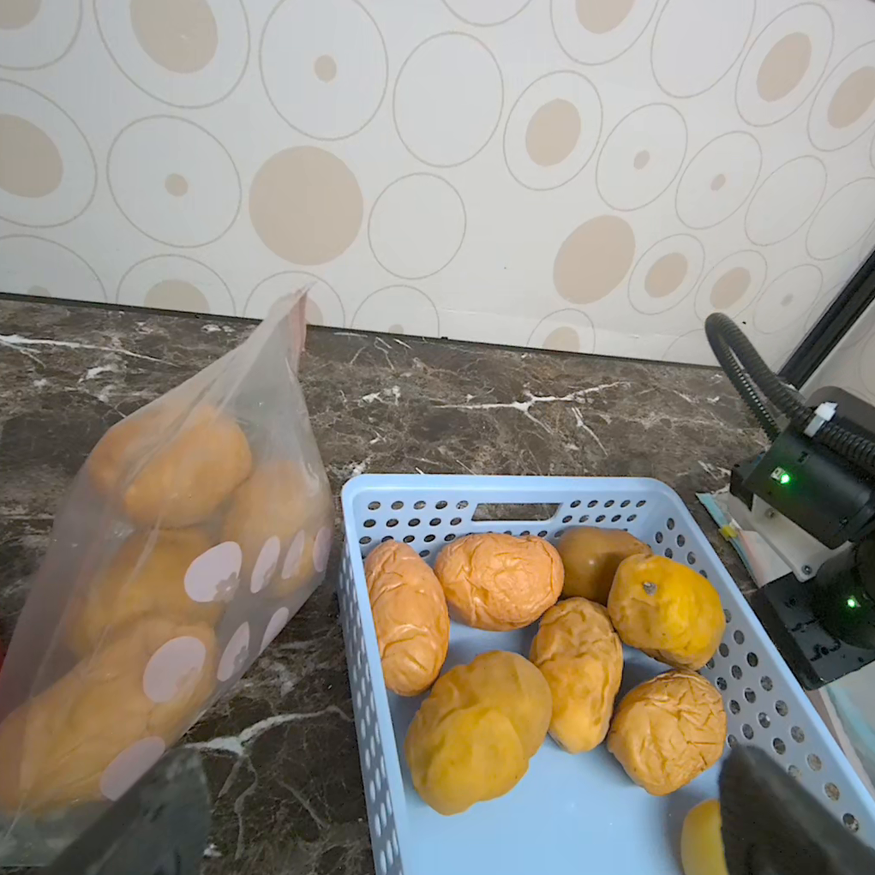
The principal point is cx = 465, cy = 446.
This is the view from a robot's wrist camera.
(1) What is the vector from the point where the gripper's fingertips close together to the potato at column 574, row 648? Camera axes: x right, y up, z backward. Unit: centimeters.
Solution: (6.8, -6.1, -25.3)
